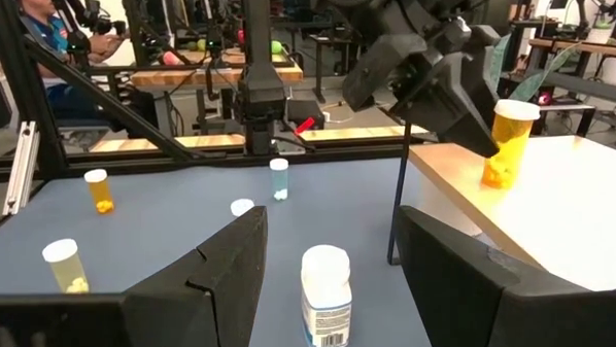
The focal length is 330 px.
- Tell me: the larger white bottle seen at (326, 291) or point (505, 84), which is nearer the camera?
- The closer one is the larger white bottle seen at (326, 291).
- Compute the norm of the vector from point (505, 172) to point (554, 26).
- Somewhere around 374.4 cm.
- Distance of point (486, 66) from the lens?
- Somewhere near 26.6 cm.
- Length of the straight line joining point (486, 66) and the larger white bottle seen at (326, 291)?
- Looks like 22.2 cm.
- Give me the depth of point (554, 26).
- Its depth is about 301.4 cm.
